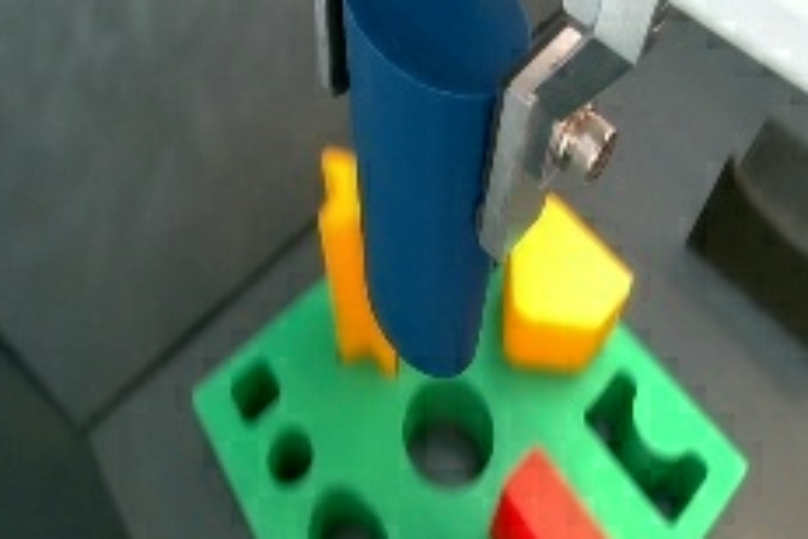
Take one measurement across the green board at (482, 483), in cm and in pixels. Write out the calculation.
Physical span ≈ 27.8 cm
Edge pixels: (232, 483), (736, 483)
Apparent span = 736 - 232 = 504 px
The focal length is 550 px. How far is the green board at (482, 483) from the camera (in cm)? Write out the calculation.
Distance = focal length * physical span / apparent span = 550 * 27.8 / 504 = 30.3 cm
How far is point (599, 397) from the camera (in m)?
0.333
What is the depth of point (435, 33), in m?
0.127
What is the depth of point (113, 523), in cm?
33.7
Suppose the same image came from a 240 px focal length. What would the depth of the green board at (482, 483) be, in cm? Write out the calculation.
Distance = focal length * physical span / apparent span = 240 * 27.8 / 504 = 13.2 cm
